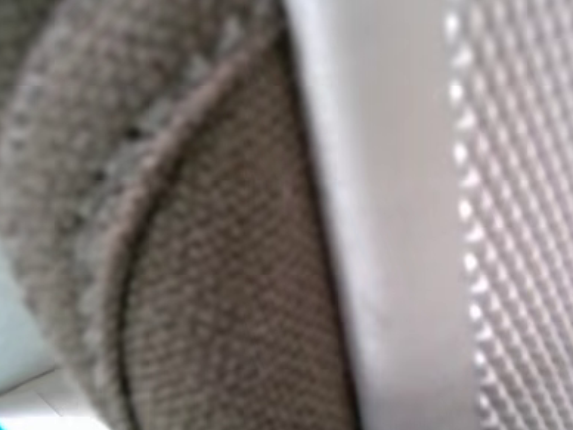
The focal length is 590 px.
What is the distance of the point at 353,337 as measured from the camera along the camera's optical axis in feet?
0.218

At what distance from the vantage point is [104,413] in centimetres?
6.7

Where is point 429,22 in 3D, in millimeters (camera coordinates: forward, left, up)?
(55, -14, 18)

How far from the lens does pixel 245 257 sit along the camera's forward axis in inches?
2.38

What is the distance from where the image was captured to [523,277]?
6.5 centimetres

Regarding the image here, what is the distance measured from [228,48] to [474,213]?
0.030m

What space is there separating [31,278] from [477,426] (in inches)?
2.14

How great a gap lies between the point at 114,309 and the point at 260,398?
0.018m

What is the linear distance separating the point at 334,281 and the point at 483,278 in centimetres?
1.7

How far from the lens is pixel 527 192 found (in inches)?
2.48

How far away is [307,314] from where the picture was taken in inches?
2.53

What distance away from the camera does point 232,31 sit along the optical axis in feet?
0.184

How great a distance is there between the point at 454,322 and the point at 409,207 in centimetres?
1.5

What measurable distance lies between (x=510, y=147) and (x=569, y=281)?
0.064ft

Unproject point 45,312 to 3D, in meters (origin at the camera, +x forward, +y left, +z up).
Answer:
(0.065, 0.026, -0.011)

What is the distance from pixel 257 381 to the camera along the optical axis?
0.063m

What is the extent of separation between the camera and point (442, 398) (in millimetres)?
67

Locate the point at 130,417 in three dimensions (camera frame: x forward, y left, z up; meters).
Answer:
(0.066, 0.018, -0.023)
